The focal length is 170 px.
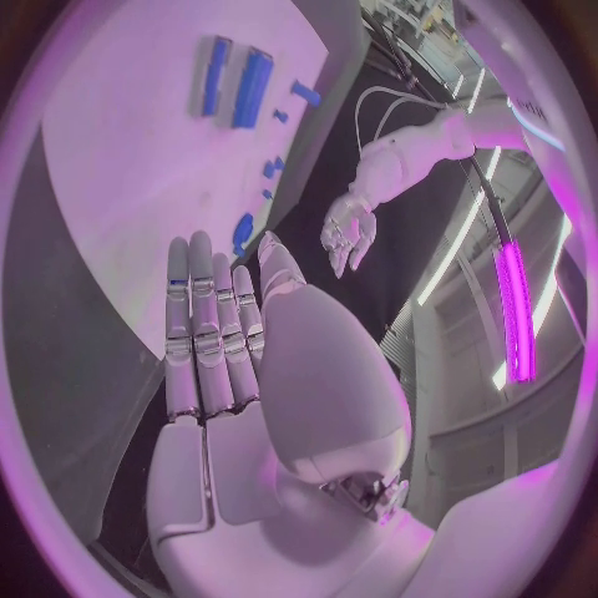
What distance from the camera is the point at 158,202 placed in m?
0.115

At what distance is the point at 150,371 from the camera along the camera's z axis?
224mm

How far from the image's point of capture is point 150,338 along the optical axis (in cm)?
18.9

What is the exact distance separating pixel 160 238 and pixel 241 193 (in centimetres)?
16.2

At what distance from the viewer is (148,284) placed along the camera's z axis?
149mm

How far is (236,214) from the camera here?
288 millimetres

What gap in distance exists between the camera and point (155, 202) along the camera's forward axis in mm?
111

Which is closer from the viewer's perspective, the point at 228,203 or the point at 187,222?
the point at 187,222

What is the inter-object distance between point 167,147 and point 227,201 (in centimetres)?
14.4

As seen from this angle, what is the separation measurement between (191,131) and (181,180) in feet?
0.130

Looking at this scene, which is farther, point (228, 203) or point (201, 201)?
point (228, 203)

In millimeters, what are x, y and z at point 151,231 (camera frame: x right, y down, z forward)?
(-136, -51, 122)

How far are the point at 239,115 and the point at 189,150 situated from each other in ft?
0.177

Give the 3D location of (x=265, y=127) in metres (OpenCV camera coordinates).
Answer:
(-0.041, -0.205, 0.201)

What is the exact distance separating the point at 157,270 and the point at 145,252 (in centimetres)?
3.4

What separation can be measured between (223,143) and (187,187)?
2.31 inches

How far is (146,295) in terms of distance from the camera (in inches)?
5.95

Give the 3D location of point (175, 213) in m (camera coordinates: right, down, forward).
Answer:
(-0.125, -0.072, 0.143)

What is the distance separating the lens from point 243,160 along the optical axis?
0.681 feet

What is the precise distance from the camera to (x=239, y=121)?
12.3 centimetres
